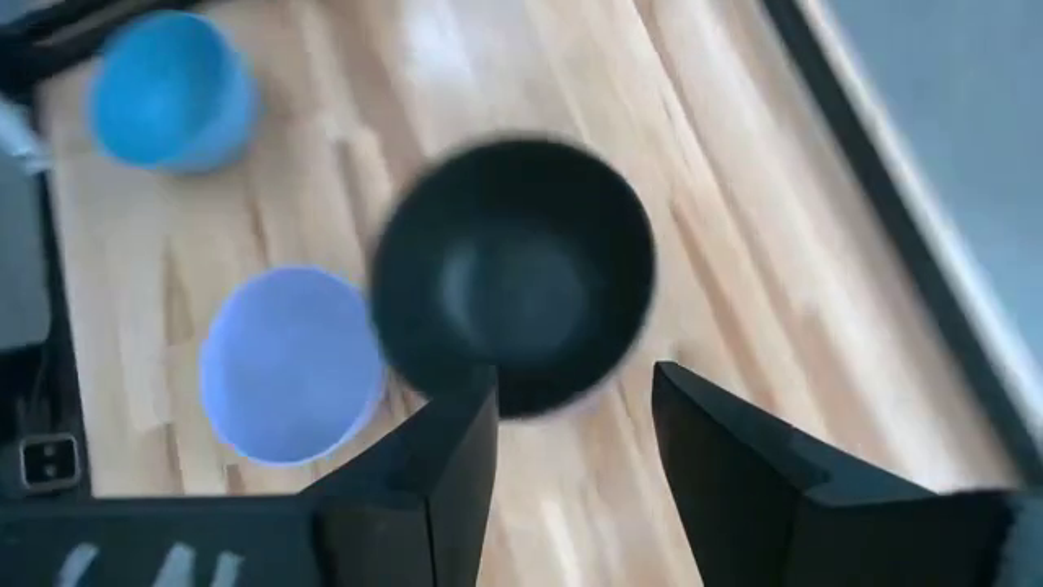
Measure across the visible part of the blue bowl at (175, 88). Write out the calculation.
Actual span ≈ 14.8 cm
Opposite edges: (98, 73), (256, 113)
Span in the image = √((256 - 98)² + (113 - 73)²) = 163 px
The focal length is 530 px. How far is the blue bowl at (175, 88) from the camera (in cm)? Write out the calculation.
Distance = focal length · actual span / span in the image = 530 · 14.8 / 163 = 48.1 cm
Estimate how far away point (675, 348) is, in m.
0.41
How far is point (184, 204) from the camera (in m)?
0.53
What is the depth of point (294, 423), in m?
0.41
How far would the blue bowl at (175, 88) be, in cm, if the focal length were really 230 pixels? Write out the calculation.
Distance = focal length · actual span / span in the image = 230 · 14.8 / 163 = 20.9 cm
